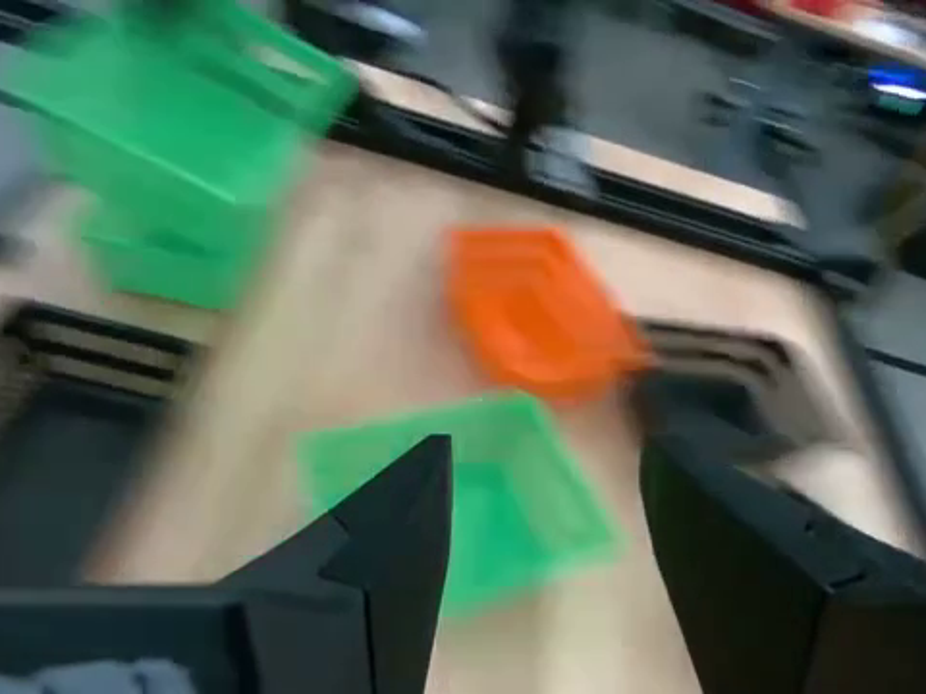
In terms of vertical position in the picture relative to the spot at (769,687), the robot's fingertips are further up.
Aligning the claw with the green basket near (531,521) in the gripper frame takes 0.7 inches right and 7.3 inches down.
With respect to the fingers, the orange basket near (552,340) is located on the right.
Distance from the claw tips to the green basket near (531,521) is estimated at 12.0 inches.
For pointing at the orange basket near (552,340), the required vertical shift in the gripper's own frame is down.
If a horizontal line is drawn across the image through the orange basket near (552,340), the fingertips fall below it.
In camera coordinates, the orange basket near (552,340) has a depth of 20.5 inches.
